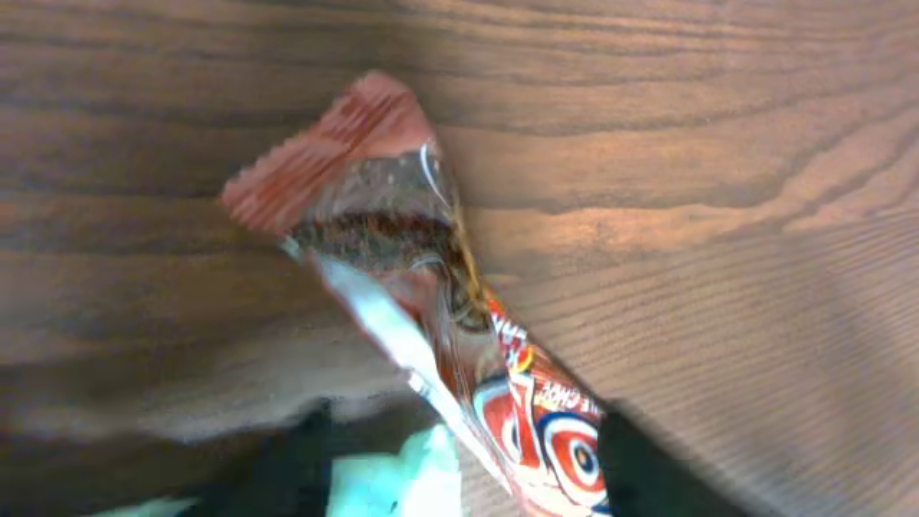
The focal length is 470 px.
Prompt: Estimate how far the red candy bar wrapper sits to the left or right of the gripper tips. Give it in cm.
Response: 2.5 to the left

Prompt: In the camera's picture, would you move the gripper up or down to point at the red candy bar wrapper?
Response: up

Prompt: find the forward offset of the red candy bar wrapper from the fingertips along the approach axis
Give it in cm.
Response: 3.2

